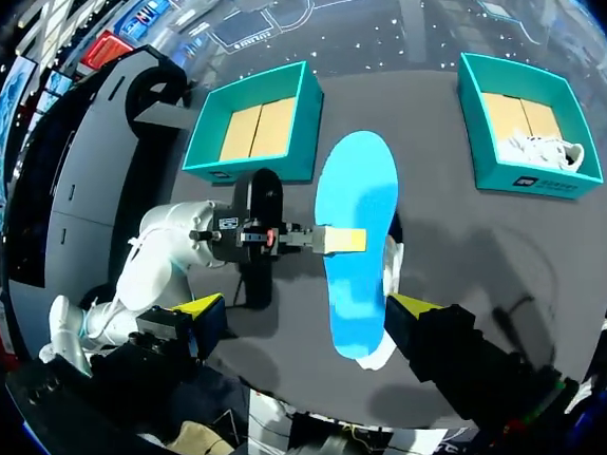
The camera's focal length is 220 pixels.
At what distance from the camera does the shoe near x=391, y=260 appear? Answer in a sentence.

It's roughly 36.9 centimetres from the lens.

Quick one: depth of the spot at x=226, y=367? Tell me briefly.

Maybe 57.2 centimetres.

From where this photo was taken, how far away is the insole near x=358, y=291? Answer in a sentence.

It's about 21.5 centimetres away.

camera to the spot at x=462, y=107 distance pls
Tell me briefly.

Roughly 40.3 centimetres from the viewpoint.

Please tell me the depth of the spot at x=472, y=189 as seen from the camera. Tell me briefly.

Roughly 39.3 centimetres.

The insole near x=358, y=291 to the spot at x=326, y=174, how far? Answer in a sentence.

The distance is about 13.1 centimetres.

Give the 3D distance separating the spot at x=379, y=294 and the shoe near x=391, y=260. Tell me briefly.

17.7 centimetres

